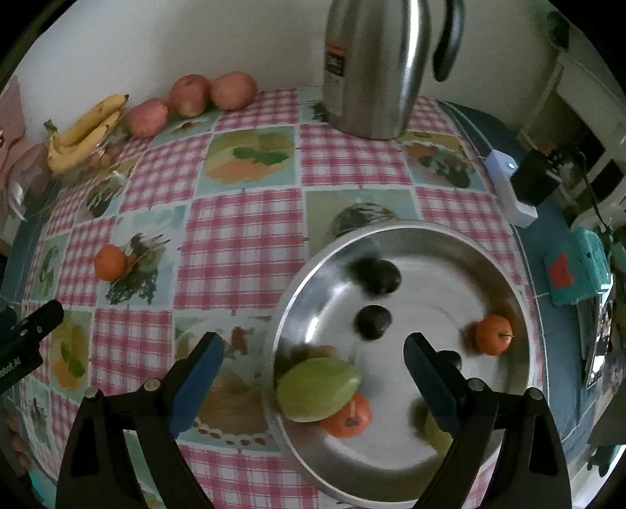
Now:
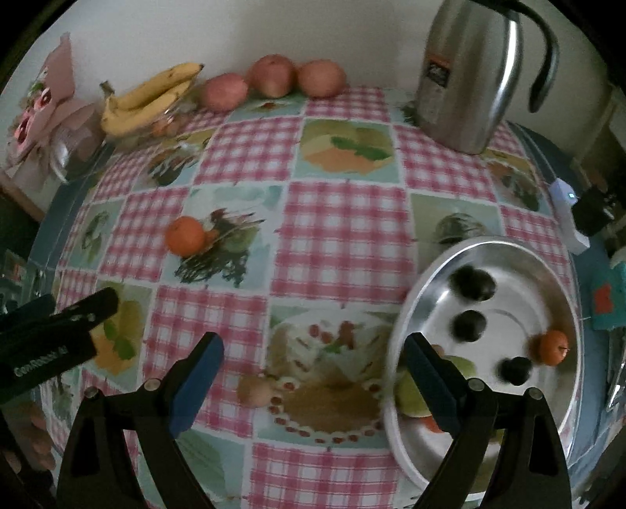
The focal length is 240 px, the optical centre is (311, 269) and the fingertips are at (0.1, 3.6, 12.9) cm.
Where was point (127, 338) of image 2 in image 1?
[77, 358]
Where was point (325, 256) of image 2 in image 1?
[219, 267]
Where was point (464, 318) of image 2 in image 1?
[364, 315]
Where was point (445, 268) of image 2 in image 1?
[331, 264]
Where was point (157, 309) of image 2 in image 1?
[96, 330]
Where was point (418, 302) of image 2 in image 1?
[295, 302]
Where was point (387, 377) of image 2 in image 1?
[263, 382]
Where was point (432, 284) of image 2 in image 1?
[318, 282]
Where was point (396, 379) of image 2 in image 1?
[273, 384]
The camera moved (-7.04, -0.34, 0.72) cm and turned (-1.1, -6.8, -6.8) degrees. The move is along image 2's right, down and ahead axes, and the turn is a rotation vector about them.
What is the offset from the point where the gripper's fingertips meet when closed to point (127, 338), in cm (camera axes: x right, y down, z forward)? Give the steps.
Same point in image 1: (77, 358)
Lens distortion: too large to triangulate
Depth ≈ 19.1 cm
Right of the camera ≈ -19.5 cm
Down from the camera ≈ 7.3 cm
From the fingertips = (right, down, depth) - fingertips = (-19.5, 7.3, 19.1) - (0.1, 3.6, 12.9) = (-19.6, 3.7, 6.2) cm
Would the fingertips close on that exact spot? no
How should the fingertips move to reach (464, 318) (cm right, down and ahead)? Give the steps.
Same point in image 1: (364, 315)
Lens distortion: too large to triangulate
Depth ≈ 16.6 cm
Right of the camera ≈ 12.5 cm
Down from the camera ≈ 4.1 cm
From the fingertips = (right, down, depth) - fingertips = (12.5, 4.1, 16.6) - (0.1, 3.6, 12.9) = (12.4, 0.5, 3.7) cm
Would the fingertips close on that exact spot? no
